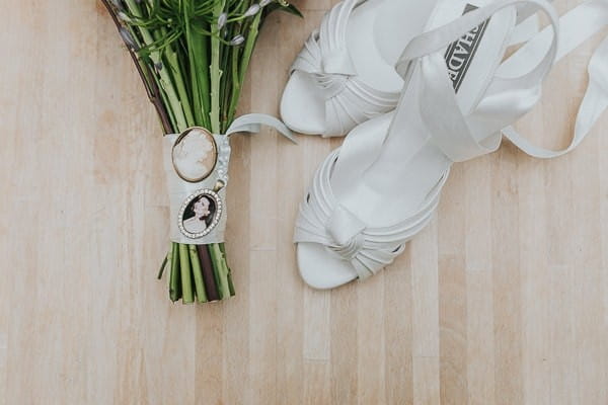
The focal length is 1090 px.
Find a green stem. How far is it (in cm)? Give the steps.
Pixel: (243, 65)
Opposite edges: (228, 122), (258, 13)
Size in pixels = √((258 − 228)² + (122 − 13)²) = 113 px
Physical size ≈ 8.4 cm
Depth = focal length × physical size ÷ size in pixels = 1090 × 8.4 ÷ 113 = 81.0 cm
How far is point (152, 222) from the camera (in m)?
0.861
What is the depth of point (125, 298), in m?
0.859
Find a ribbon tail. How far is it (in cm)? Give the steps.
Pixel: (256, 126)
Opposite edges: (232, 123), (293, 134)
Size in pixels = √((293 − 232)² + (134 − 123)²) = 62 px
Physical size ≈ 4.7 cm
Depth = focal length × physical size ÷ size in pixels = 1090 × 4.7 ÷ 62 = 82.6 cm
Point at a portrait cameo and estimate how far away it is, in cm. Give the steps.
Pixel: (195, 155)
Opposite edges: (191, 181), (199, 128)
Size in pixels = √((199 − 191)² + (181 − 128)²) = 54 px
Physical size ≈ 4.0 cm
Depth = focal length × physical size ÷ size in pixels = 1090 × 4.0 ÷ 54 = 80.7 cm
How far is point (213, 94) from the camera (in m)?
0.800
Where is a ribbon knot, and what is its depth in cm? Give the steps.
Pixel: (346, 233)
Opposite edges: (338, 205), (352, 258)
Size in pixels = √((352 − 338)² + (258 − 205)²) = 55 px
Physical size ≈ 4.2 cm
Depth = focal length × physical size ÷ size in pixels = 1090 × 4.2 ÷ 55 = 83.2 cm
